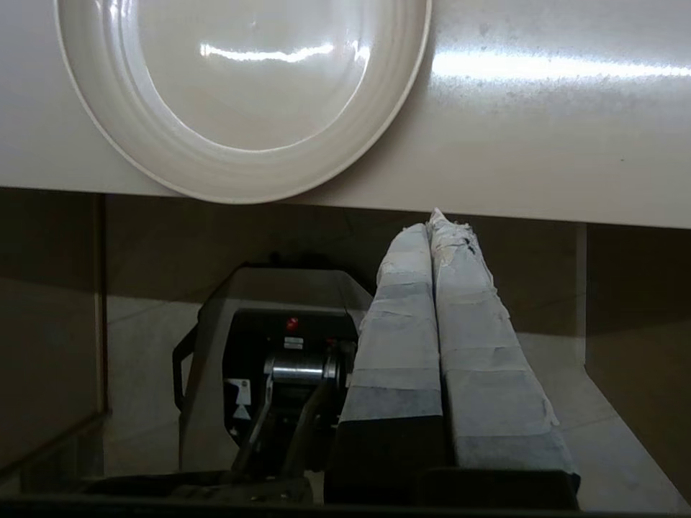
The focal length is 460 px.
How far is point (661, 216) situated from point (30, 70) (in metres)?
0.388

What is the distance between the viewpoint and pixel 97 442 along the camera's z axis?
4.521ft

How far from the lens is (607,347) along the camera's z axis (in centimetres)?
93.5

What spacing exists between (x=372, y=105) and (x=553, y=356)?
1089 millimetres

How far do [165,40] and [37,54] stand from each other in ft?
0.280

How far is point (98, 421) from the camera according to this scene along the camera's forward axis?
1326 mm

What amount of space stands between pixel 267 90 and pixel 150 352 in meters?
1.281

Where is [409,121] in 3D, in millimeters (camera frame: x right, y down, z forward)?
(37, -79, 261)

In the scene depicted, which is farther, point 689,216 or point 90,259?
point 90,259

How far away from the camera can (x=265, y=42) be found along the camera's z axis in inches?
10.69

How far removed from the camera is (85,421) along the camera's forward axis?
1280 mm

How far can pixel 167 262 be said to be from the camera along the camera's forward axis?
133.7cm

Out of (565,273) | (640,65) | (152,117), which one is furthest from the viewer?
(565,273)

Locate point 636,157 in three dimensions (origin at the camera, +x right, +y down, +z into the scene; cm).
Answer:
(16.0, -5.6, 23.7)

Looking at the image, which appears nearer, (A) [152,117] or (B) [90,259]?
(A) [152,117]

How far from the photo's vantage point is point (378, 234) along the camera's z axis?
120.6 centimetres

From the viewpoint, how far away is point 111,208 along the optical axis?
4.423ft

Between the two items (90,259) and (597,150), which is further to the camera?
(90,259)

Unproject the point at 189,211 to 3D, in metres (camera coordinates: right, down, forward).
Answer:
(-0.415, -0.129, 1.290)

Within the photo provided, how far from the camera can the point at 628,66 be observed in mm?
233

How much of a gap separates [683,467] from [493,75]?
678 mm

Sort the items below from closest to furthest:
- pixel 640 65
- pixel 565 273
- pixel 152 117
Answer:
pixel 640 65 < pixel 152 117 < pixel 565 273

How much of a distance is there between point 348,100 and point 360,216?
930 mm
